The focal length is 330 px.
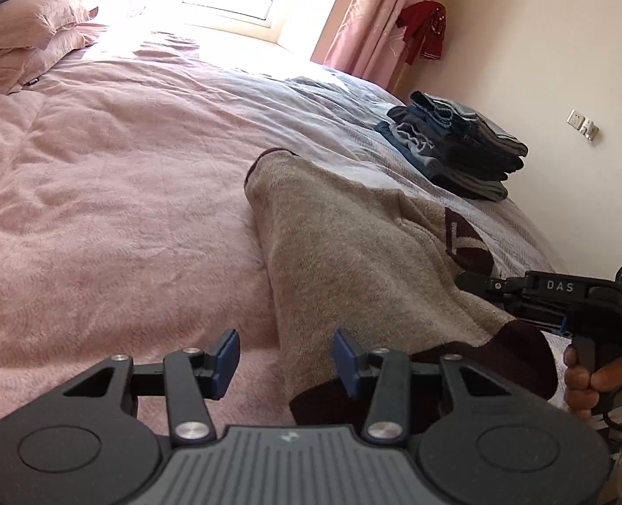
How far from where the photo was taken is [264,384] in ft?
0.612

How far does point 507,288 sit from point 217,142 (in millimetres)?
403

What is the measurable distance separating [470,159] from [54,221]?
743 millimetres

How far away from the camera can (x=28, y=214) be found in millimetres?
210

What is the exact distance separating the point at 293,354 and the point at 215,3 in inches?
102.76

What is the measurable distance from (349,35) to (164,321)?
1.958 metres

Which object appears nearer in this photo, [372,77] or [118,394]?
[118,394]

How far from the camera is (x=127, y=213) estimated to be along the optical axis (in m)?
0.251

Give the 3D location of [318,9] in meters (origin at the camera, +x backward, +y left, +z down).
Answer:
(-1.685, -0.071, -1.536)

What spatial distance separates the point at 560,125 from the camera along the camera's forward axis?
123.6 centimetres

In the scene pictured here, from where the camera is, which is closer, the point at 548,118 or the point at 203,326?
the point at 203,326

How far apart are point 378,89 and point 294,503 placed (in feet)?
4.513

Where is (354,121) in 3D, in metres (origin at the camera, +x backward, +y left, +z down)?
(-0.798, -0.112, -0.334)

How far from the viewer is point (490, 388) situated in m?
0.077

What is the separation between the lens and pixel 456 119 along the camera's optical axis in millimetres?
606

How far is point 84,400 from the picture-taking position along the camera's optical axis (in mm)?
59

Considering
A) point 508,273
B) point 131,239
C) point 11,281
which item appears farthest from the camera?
point 508,273

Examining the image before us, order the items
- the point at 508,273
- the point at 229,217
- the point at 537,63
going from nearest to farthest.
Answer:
the point at 229,217
the point at 508,273
the point at 537,63

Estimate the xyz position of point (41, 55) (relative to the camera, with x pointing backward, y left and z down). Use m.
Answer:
(-0.398, 0.521, -0.399)

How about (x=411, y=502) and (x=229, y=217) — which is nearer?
(x=411, y=502)

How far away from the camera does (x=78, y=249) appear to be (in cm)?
19.9

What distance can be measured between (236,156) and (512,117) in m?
1.717

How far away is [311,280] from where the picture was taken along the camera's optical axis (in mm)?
189
